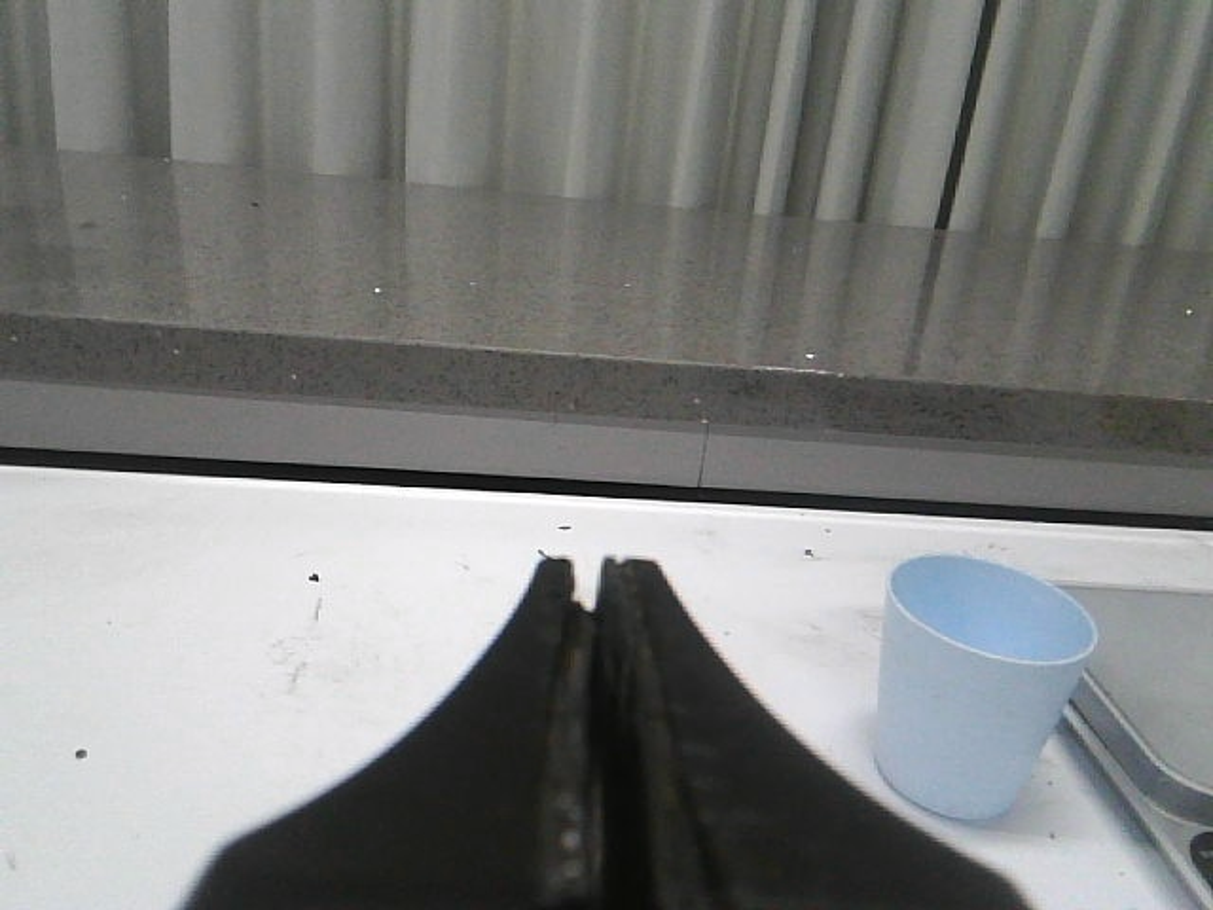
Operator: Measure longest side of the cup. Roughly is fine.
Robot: 10 centimetres
